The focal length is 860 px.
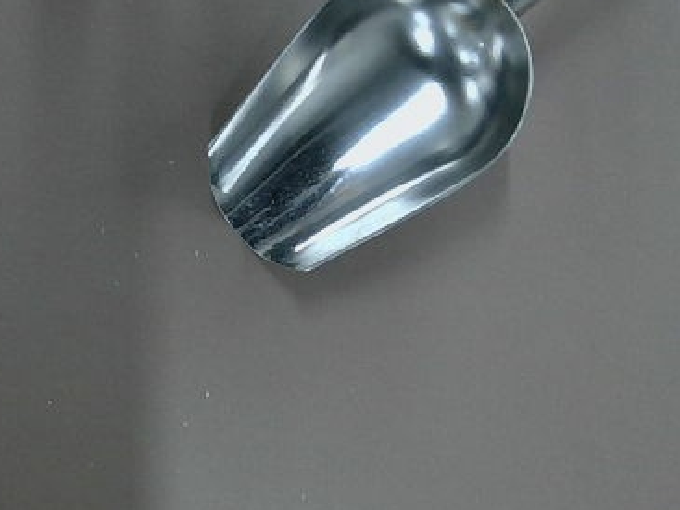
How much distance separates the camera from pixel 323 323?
38.9 cm

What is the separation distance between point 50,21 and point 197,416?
193 millimetres

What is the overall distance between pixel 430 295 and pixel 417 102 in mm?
87

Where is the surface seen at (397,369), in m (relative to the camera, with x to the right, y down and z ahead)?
(0.025, 0.052, 0.392)

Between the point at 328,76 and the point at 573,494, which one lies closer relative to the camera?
the point at 328,76

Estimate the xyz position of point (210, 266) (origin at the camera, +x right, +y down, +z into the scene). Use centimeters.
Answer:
(-5.9, 0.5, 38.6)

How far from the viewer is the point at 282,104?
36.8 centimetres

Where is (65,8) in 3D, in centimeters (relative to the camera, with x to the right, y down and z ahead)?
(-12.7, -11.4, 38.4)

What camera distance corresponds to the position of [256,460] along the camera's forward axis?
385 millimetres

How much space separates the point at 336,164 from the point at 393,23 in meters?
0.07

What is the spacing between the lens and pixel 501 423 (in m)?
0.40

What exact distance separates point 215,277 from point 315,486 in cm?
10.3

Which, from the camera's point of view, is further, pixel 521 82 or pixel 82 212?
pixel 82 212

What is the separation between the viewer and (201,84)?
1.275ft

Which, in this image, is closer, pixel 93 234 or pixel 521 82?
pixel 521 82

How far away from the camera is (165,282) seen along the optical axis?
0.38 m

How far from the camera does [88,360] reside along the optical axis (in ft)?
1.25

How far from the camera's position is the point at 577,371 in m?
0.40

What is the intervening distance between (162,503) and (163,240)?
11.7 centimetres

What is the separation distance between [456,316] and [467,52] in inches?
4.61

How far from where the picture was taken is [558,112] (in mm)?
402
